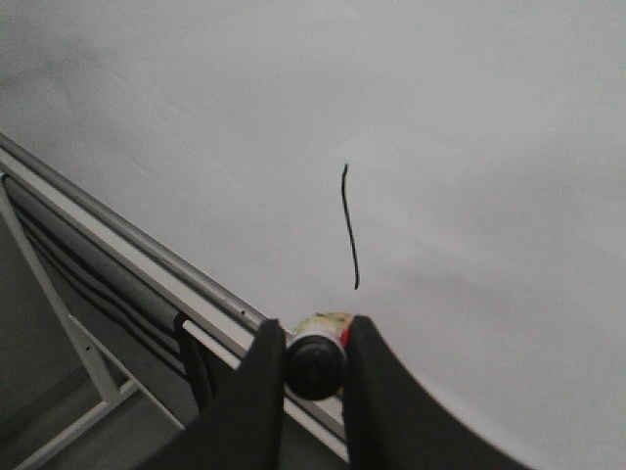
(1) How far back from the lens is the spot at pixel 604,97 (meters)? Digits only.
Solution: 0.132
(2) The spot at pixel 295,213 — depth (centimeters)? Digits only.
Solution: 25.1
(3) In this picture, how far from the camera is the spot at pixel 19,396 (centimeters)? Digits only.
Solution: 107.4
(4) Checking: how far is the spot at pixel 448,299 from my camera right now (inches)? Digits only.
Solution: 8.2
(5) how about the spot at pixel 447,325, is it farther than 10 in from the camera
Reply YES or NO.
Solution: NO
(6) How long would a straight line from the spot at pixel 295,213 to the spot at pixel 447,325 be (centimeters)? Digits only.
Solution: 9.3
